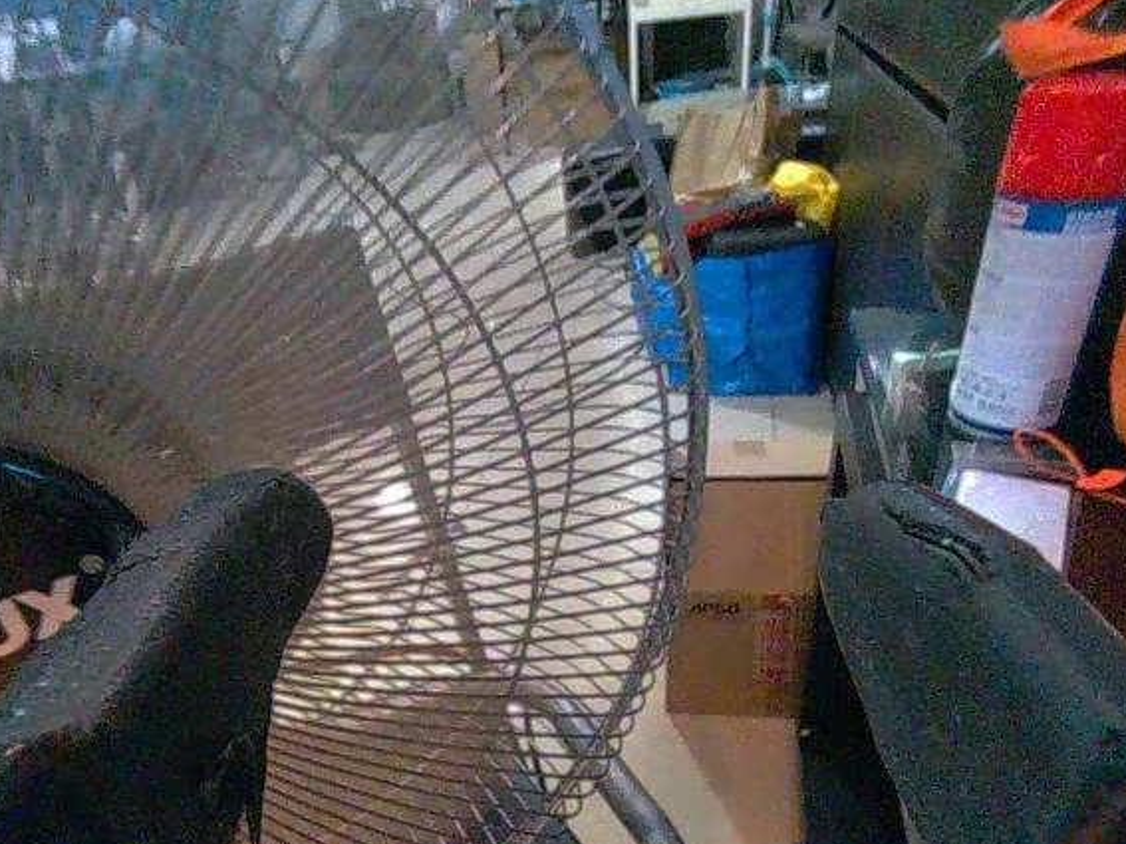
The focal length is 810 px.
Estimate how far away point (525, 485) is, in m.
0.254
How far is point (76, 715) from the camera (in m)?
0.057
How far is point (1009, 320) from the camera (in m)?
0.467
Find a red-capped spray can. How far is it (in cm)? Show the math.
Pixel: (1065, 183)
Endpoints: (1012, 431), (1091, 72)
Size in the image = √((1091 - 1012)² + (431 - 72)²) = 368 px
Real size ≈ 19.9 cm
Distance = focal length × real size / size in the image = 810 × 19.9 / 368 = 43.8 cm
